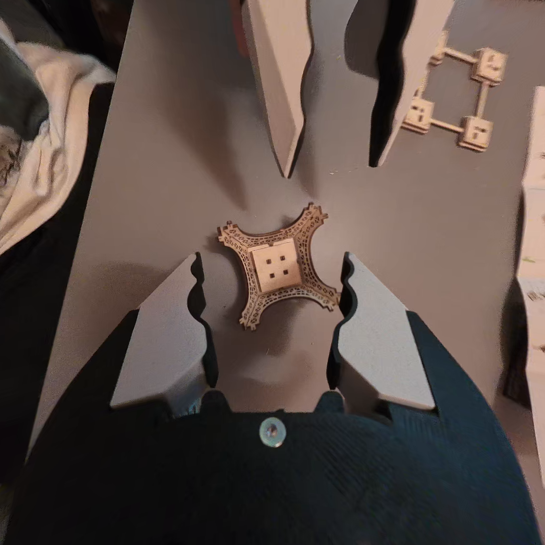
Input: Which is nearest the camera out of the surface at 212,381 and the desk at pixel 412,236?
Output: the surface at 212,381
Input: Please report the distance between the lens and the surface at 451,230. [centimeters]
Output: 20.5 centimeters
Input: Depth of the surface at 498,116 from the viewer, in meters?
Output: 0.207 meters
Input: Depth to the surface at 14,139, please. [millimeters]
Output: 177 millimeters
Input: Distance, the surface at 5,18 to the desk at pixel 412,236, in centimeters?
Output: 40.8 centimeters
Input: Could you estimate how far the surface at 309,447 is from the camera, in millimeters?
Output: 47 millimeters
